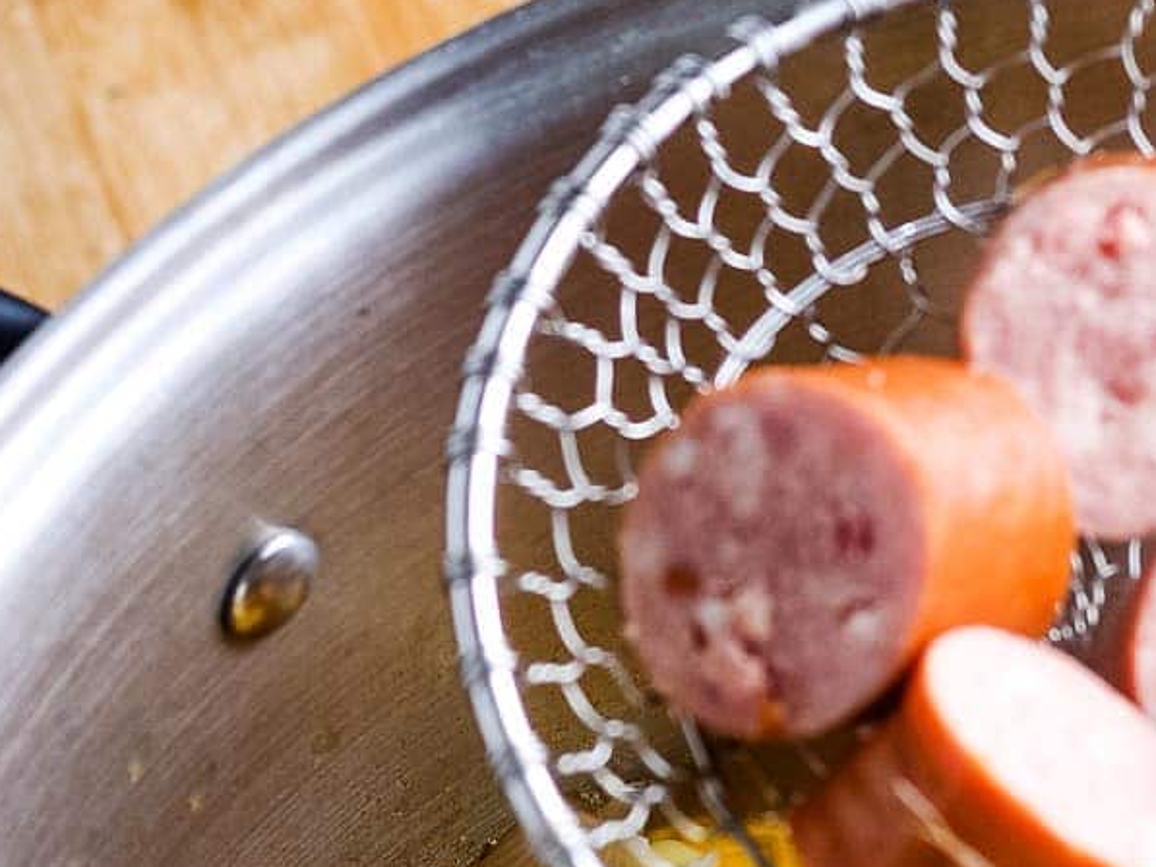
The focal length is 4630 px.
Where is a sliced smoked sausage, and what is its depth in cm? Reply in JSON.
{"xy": [837, 538], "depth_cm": 41.6}
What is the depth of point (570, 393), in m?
0.493
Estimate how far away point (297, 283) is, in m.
0.459
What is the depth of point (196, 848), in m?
0.493
